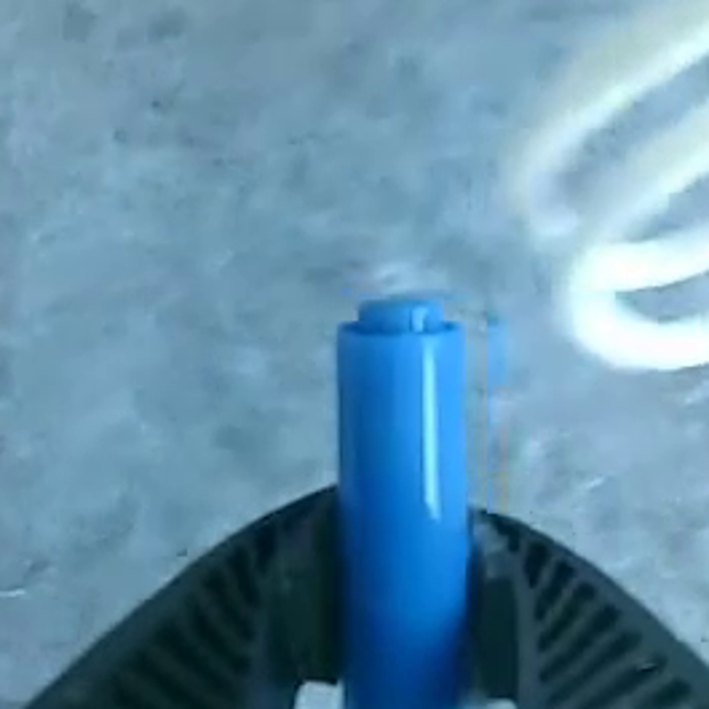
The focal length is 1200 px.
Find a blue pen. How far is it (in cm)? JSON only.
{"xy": [405, 541], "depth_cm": 11.6}
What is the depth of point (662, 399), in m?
0.195
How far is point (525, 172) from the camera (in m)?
0.190
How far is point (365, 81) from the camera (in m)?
0.185
